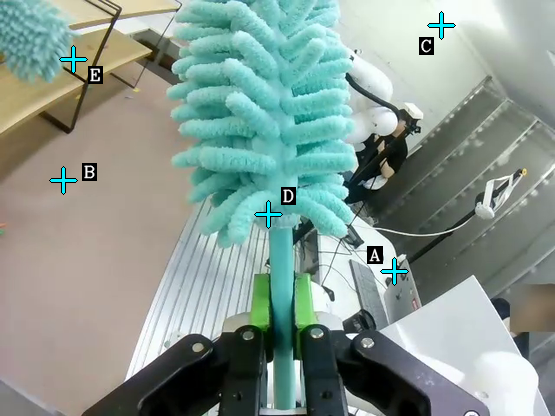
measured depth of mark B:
24 inches
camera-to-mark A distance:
58 inches
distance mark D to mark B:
27 inches
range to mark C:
119 inches
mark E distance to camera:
25 inches
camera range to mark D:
5 inches
